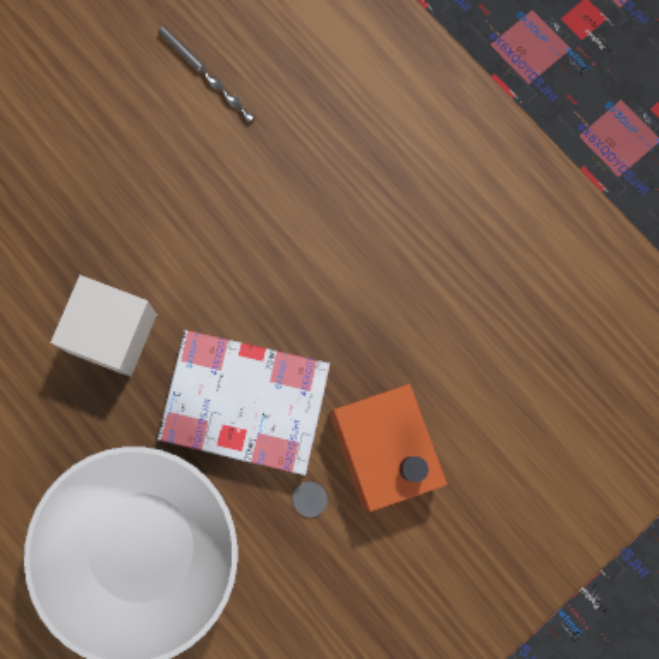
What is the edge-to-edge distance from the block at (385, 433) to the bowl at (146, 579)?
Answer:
7.5 cm
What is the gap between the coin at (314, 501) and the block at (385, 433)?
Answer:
1.8 cm
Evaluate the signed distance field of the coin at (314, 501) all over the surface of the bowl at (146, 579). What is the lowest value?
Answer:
4.7 cm
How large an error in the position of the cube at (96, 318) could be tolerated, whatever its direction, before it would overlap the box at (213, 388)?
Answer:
2.3 cm
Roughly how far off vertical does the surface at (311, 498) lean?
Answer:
90°
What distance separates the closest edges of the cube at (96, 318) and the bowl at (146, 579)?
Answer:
4.4 cm
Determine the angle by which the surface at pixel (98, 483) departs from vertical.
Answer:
40°
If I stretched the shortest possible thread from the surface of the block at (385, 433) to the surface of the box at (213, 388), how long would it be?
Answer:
0.7 cm
